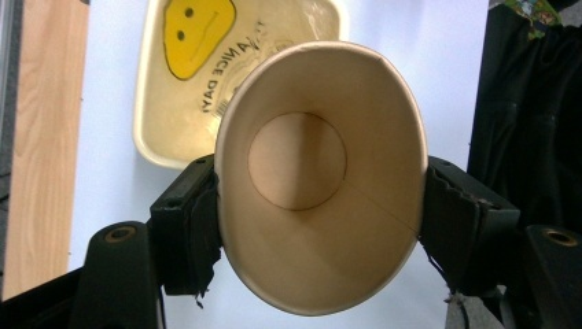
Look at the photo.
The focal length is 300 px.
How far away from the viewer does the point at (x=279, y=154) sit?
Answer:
159 mm
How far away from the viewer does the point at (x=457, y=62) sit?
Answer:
380 mm
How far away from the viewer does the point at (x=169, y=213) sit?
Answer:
65 mm
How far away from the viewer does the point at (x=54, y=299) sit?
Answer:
59 mm
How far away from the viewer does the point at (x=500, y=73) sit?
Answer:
403 mm
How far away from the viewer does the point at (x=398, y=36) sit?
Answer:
379 mm
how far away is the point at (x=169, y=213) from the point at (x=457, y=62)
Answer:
423 mm
